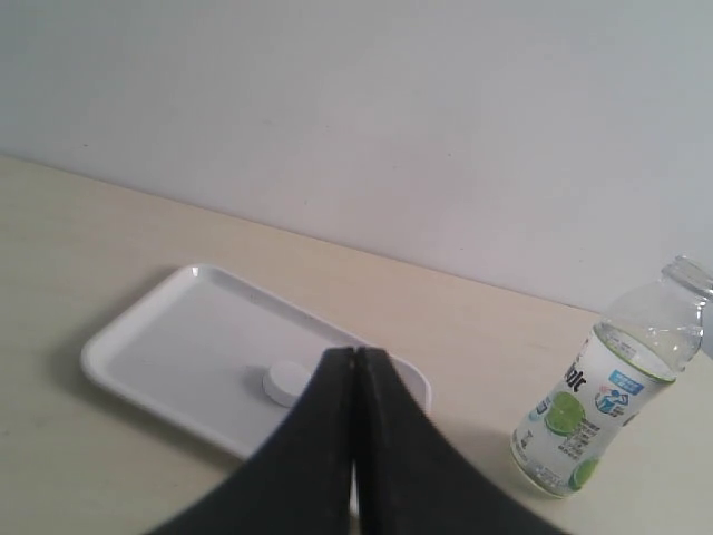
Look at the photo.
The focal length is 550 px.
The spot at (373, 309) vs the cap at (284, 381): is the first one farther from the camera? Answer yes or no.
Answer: Yes
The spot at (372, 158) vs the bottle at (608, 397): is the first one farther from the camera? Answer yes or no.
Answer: Yes
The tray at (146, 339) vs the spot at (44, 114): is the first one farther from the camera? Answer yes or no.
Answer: No
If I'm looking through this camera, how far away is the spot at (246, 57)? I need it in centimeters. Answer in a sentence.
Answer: Looking through the camera, the spot at (246, 57) is about 58.1 cm away.
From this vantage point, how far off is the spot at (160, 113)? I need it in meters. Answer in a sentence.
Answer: The range from the camera to the spot at (160, 113) is 0.595 m.
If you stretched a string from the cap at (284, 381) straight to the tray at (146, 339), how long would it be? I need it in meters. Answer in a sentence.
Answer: From the cap at (284, 381) to the tray at (146, 339) it is 0.111 m.
